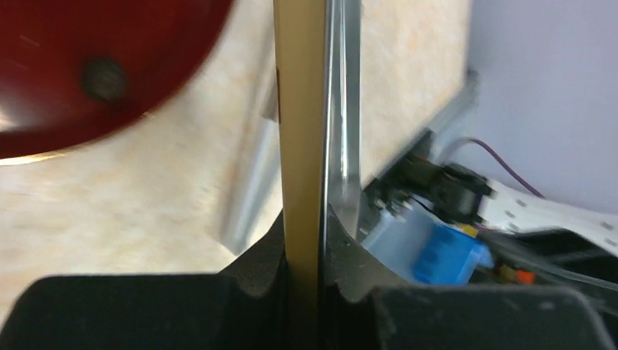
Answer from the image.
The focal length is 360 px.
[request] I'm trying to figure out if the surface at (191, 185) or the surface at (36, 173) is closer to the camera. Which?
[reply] surface at (36, 173)
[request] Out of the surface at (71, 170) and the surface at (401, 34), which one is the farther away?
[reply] surface at (401, 34)
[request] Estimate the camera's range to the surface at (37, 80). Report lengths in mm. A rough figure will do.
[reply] 212
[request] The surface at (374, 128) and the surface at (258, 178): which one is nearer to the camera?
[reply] surface at (258, 178)
